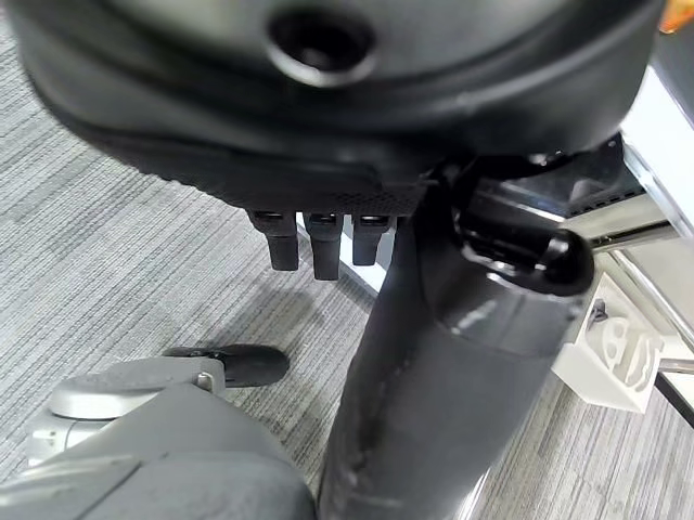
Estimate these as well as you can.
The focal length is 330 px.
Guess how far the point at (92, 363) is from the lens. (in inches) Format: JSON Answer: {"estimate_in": 19.4}
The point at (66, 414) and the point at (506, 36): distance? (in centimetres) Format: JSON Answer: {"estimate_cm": 32.5}
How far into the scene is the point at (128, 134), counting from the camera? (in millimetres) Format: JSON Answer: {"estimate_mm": 54}
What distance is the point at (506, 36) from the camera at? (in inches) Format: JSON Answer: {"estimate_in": 1.7}
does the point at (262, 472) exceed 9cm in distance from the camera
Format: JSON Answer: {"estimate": true}
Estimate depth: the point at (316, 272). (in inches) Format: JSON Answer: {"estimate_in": 6.9}
